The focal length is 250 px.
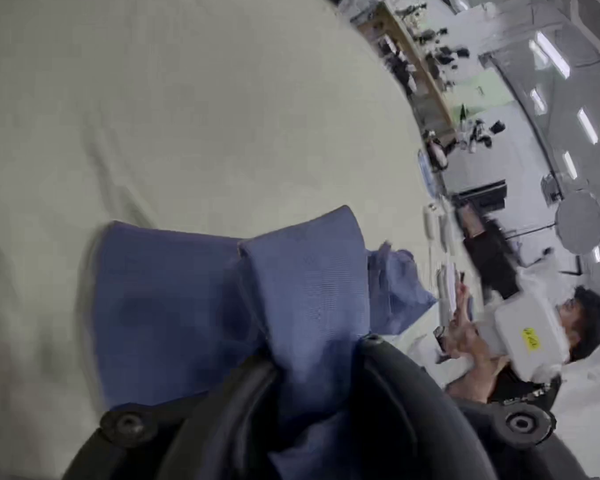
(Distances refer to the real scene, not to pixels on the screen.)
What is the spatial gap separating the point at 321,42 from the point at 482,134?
3.954 metres

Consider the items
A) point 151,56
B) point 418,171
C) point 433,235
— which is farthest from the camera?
point 418,171

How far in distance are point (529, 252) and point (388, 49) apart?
15.059ft

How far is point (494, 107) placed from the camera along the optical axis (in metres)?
3.314

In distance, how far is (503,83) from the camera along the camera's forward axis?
3.179m

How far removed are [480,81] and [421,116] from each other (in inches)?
63.34

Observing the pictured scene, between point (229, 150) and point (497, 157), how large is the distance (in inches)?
218.40

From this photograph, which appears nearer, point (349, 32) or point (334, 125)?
point (334, 125)

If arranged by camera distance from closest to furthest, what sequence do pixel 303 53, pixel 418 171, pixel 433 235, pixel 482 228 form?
pixel 482 228
pixel 303 53
pixel 433 235
pixel 418 171

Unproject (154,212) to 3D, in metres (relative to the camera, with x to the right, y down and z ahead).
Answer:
(-0.106, -0.018, 0.165)

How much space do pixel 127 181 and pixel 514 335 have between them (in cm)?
37.7

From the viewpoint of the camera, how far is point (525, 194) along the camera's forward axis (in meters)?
3.585

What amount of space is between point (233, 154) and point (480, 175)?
5274mm

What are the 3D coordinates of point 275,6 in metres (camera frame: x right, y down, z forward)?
(-0.062, -0.452, 0.346)

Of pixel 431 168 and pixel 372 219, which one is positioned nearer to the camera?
pixel 372 219

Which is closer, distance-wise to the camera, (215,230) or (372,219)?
(215,230)

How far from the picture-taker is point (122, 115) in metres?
0.149

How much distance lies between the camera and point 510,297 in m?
0.206

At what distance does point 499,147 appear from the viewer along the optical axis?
3747mm

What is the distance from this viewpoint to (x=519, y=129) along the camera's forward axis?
11.842 feet

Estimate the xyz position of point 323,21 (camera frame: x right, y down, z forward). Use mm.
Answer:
(51, -603, 518)

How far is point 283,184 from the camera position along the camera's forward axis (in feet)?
0.892

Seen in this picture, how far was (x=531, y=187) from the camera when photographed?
3505mm
